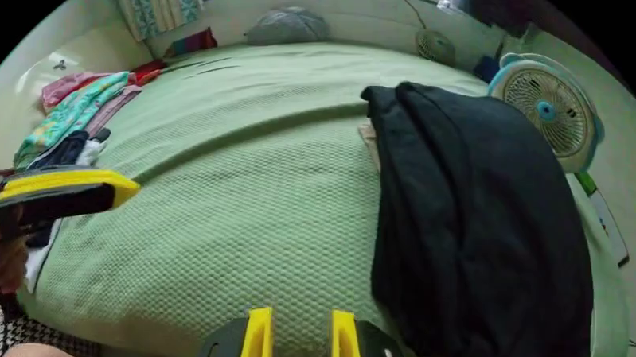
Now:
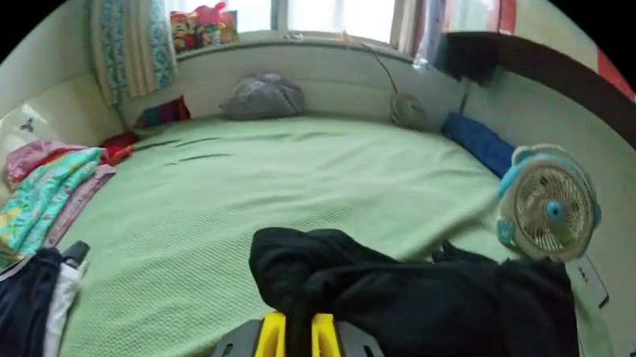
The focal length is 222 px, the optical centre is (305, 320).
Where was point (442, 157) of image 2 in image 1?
[455, 80]
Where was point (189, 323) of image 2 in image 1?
[167, 152]
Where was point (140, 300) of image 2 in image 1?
[140, 148]
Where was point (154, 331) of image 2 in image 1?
[142, 162]
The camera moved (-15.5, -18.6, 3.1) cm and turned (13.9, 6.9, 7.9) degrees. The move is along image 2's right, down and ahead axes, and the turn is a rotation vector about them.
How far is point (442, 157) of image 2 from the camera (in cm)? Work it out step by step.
In image 1: (455, 80)
Lens distortion: too large to triangulate
Depth by eye ≈ 63.2 cm
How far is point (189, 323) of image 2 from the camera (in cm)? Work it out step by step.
In image 1: (167, 152)
Lens distortion: too large to triangulate
Depth by eye ≈ 27.0 cm
